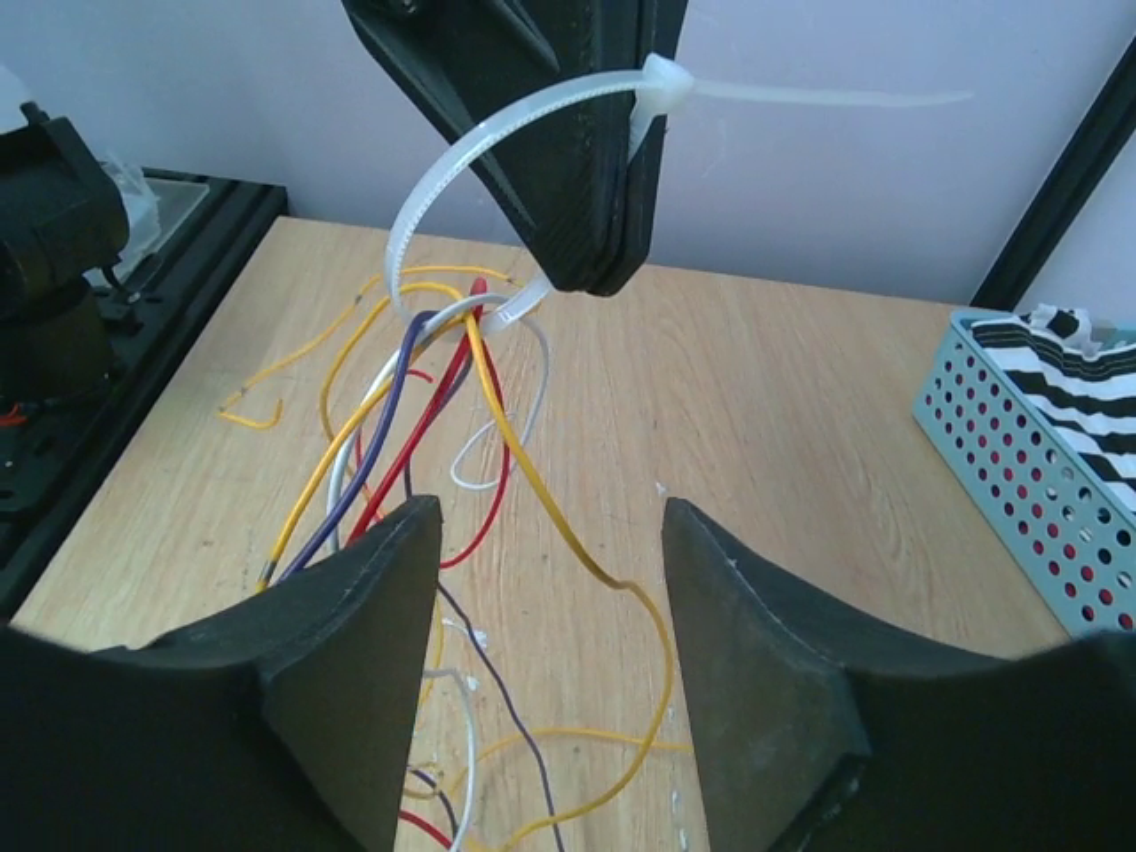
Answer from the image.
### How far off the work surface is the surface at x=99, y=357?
3.1 cm

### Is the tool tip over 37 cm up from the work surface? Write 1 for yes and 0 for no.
0

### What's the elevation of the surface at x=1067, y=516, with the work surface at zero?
5.5 cm

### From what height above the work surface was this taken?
30.4 cm

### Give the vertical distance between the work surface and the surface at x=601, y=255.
24.7 cm

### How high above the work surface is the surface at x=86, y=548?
0.0 cm

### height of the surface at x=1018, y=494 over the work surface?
3.9 cm

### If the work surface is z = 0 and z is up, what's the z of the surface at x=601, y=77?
27.3 cm

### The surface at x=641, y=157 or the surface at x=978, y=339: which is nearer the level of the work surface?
the surface at x=978, y=339

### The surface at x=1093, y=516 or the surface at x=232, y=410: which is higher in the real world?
the surface at x=1093, y=516

